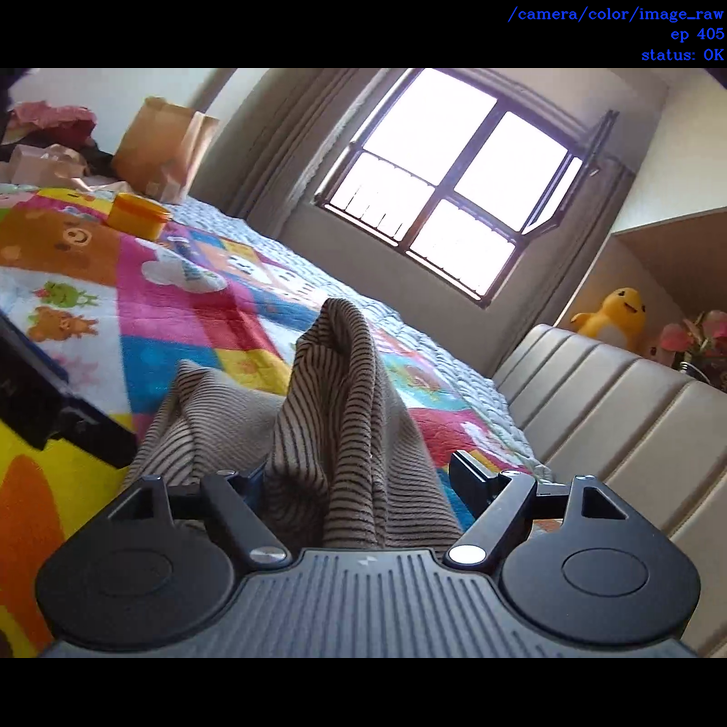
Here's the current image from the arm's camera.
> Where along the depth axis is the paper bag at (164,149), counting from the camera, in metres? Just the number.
0.780
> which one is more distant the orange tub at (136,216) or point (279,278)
point (279,278)
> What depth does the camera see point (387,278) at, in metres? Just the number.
2.158
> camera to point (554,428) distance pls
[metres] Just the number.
0.695
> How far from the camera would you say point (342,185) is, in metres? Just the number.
2.148
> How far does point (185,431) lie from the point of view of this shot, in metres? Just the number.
0.139
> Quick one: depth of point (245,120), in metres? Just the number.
1.695
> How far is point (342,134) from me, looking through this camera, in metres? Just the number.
1.943
